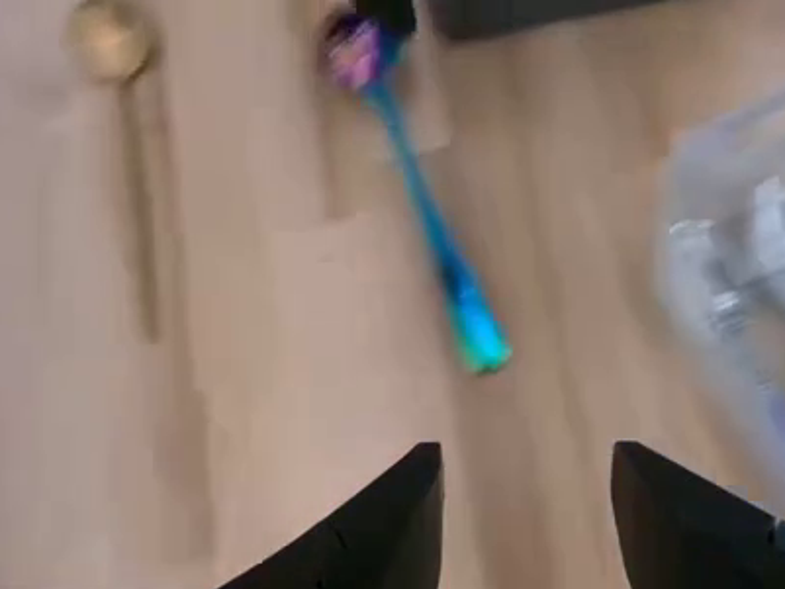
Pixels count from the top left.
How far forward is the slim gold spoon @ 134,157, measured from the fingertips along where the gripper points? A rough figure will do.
9 inches

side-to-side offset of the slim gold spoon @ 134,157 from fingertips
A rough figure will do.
left: 7 inches

